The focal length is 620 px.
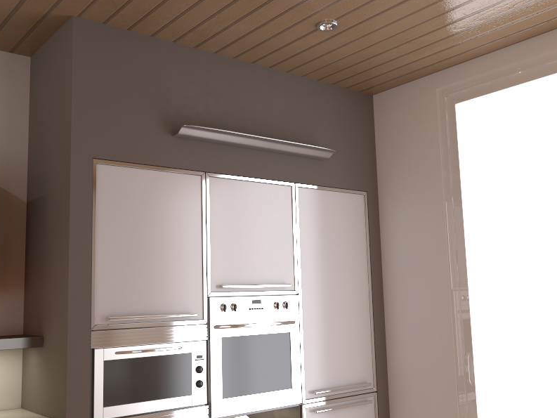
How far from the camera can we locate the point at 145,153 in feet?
9.80

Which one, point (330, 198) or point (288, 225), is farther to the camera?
point (330, 198)

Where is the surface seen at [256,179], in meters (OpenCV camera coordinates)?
(-0.12, -0.16, 3.40)

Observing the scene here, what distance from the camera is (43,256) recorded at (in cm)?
295

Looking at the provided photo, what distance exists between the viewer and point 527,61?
10.7 ft

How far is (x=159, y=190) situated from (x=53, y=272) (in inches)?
24.2

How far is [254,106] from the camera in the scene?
3.45m

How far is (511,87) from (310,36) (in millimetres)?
1131

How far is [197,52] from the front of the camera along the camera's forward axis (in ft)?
10.7

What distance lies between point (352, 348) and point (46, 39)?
2.38m

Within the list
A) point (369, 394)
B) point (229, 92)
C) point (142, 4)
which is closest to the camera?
point (142, 4)

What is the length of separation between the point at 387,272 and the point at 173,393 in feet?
5.24

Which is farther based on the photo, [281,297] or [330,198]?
[330,198]

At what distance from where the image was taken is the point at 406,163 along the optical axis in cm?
384

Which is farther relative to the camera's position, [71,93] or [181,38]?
[181,38]

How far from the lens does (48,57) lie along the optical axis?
3.08 metres

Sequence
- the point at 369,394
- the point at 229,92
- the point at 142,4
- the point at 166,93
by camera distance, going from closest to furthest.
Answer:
1. the point at 142,4
2. the point at 166,93
3. the point at 229,92
4. the point at 369,394

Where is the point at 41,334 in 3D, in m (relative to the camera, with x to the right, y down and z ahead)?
(-1.10, 0.58, 2.89)

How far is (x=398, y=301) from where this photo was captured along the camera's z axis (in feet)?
12.5

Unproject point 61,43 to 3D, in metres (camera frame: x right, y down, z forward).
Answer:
(-1.02, -0.78, 2.95)

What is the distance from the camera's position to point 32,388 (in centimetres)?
294

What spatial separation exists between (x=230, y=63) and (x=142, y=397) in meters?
1.77

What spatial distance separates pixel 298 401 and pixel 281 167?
129 centimetres
